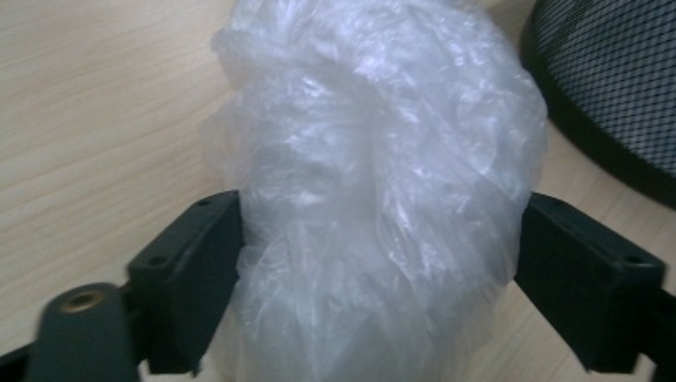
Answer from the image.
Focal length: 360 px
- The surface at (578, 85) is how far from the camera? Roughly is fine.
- Measured from the camera, the surface at (578, 85) is 7 inches away.
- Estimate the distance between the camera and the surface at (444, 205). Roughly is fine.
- The surface at (444, 205) appears at a camera distance of 3 inches.
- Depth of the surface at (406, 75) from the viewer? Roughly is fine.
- Looking through the camera, the surface at (406, 75) is about 4 inches away.
